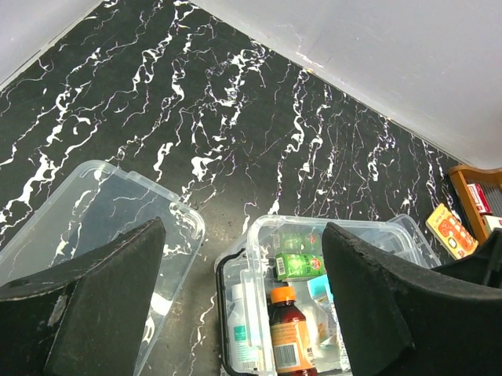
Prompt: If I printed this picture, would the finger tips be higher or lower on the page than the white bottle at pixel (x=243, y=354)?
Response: In the picture, the finger tips appear higher than the white bottle at pixel (x=243, y=354).

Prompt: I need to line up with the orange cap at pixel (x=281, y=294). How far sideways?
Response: Probably 4.4 centimetres right.

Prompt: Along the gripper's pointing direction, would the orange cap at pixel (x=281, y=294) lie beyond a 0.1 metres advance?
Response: No.

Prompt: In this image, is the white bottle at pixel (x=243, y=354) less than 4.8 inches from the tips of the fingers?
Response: No.

